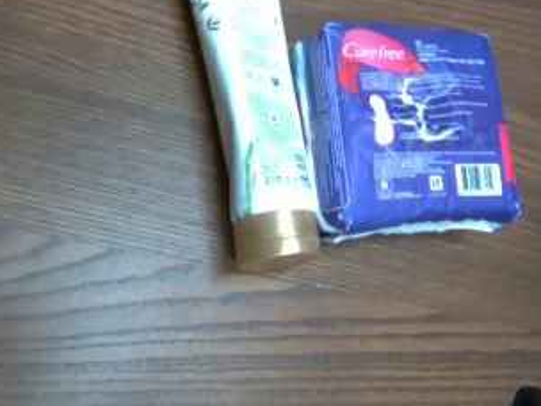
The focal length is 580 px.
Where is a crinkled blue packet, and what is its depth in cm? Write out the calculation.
Position in the image: (395, 82)
Endpoints: (388, 26), (423, 231)
Apparent span = sqrt((423 - 388)^2 + (231 - 26)^2) = 208 px
Actual span: about 12.5 cm
Distance = focal length * actual span / apparent span = 580 * 12.5 / 208 = 34.9 cm
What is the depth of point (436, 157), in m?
0.34
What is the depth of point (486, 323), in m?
0.39
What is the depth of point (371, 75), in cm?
33.6
